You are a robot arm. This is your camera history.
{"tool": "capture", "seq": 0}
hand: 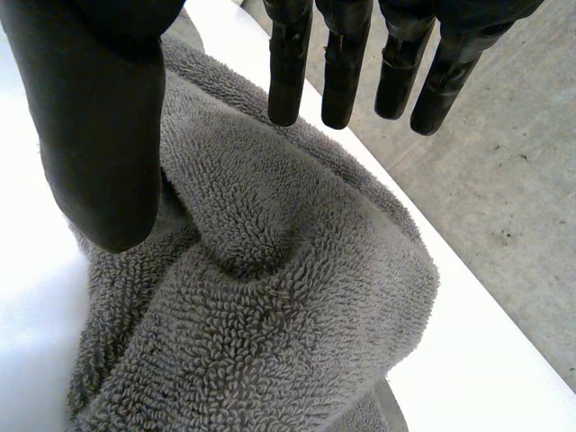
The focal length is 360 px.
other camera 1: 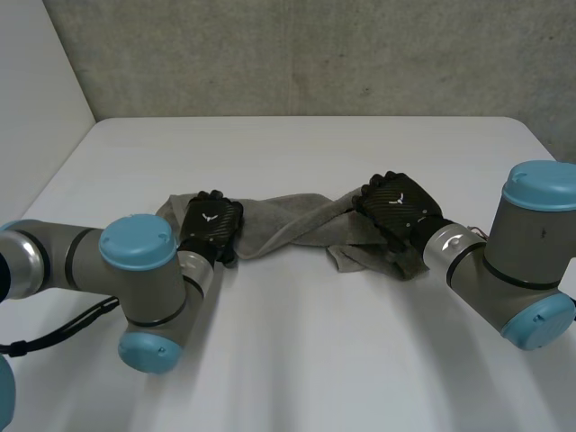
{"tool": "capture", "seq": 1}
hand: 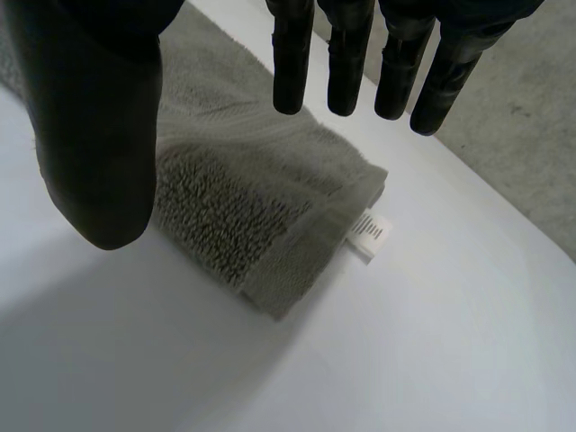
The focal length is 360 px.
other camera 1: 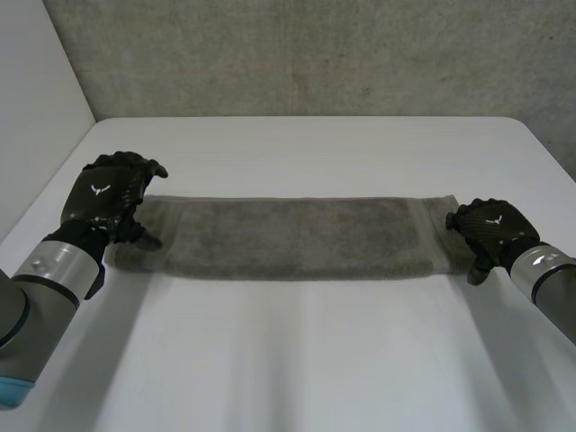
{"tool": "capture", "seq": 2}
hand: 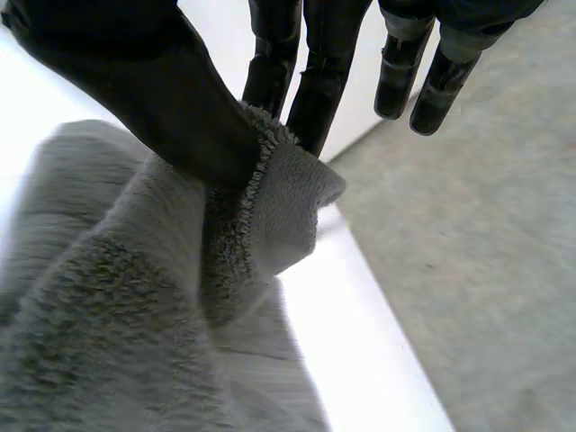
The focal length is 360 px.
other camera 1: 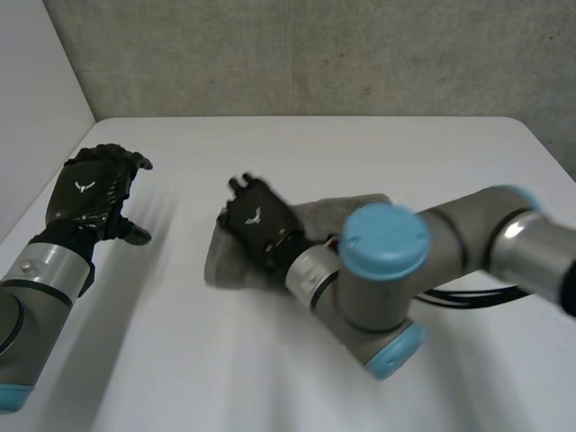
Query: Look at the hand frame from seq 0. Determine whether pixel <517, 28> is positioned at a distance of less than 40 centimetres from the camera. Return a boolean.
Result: false
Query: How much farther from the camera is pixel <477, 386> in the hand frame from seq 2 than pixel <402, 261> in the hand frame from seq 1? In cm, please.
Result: 21.6 centimetres
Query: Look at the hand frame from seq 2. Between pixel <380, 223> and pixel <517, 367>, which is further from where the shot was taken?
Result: pixel <380, 223>
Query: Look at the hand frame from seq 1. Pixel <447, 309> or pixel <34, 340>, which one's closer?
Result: pixel <34, 340>
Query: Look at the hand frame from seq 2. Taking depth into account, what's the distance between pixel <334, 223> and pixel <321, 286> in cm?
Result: roughly 26.6 centimetres
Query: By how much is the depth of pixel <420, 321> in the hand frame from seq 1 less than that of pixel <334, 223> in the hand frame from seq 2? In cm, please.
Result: 44.3 centimetres
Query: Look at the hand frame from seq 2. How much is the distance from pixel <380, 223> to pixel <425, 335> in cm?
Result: roughly 23.6 centimetres
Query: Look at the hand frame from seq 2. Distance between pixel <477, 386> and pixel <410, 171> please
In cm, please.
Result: roughly 40.9 centimetres
